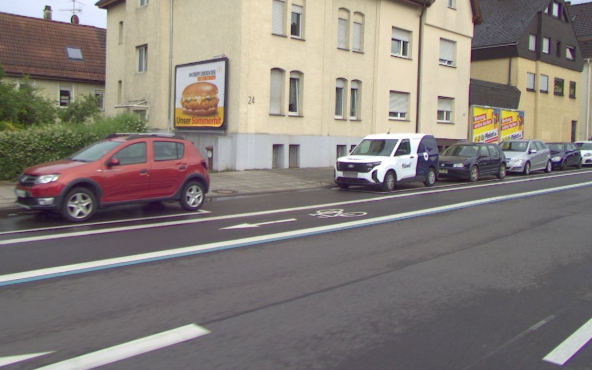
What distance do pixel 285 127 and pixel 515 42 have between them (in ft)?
77.5

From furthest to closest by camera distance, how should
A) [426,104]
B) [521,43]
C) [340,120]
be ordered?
[521,43] → [426,104] → [340,120]

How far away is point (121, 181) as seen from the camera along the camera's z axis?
9.22 meters

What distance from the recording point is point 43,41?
108ft

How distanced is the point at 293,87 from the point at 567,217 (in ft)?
42.3

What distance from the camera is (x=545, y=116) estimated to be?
3977 cm

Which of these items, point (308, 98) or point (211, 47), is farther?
point (308, 98)

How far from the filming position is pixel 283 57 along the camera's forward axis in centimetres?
2022

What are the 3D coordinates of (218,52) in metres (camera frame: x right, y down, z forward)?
(-3.13, -5.14, 19.61)

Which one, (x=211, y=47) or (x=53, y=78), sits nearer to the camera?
(x=211, y=47)

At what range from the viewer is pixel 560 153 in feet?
92.2

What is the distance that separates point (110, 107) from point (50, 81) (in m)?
8.95

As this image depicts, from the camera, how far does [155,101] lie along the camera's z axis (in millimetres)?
21744

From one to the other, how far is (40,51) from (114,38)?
10.0m

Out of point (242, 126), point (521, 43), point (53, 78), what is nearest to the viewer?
point (242, 126)

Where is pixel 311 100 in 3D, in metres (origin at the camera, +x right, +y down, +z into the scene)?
(0.64, -3.55, 21.71)

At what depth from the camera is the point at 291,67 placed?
67.7 feet

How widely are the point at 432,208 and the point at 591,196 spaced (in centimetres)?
565

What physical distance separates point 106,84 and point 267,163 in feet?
41.6

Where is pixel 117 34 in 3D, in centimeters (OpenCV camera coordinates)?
(-976, -794, 2576)

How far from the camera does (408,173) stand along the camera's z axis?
1627 centimetres

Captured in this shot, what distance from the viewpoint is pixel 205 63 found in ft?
65.4

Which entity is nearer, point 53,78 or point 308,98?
point 308,98
